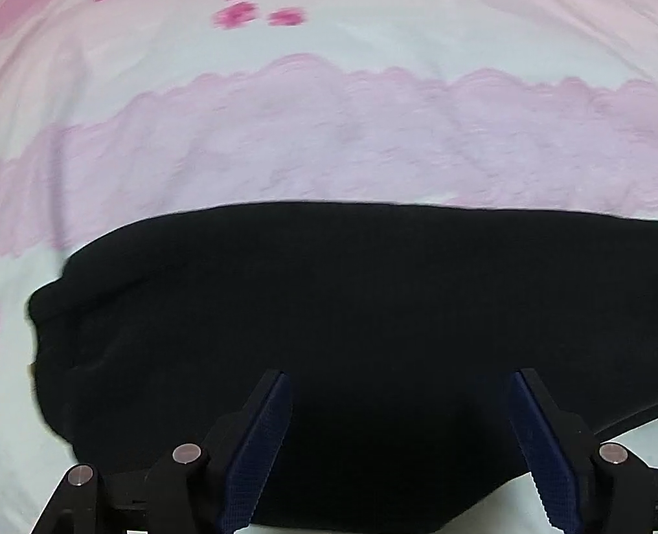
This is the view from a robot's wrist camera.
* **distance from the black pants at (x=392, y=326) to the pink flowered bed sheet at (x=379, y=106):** 17.5 centimetres
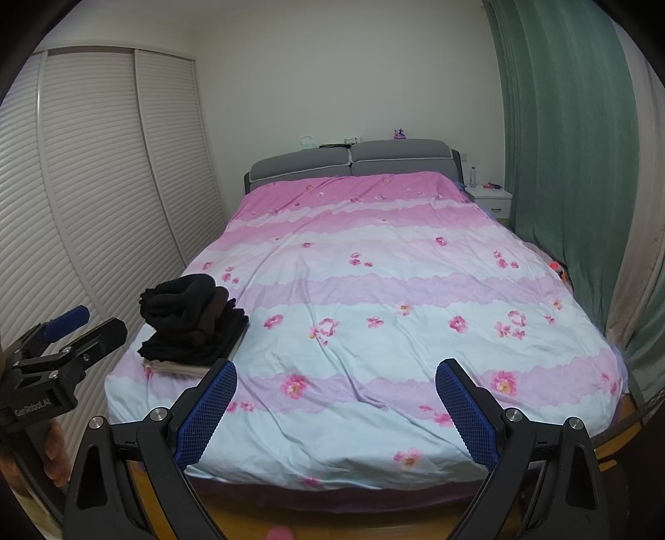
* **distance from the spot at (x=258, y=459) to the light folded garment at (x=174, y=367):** 38.1 centimetres
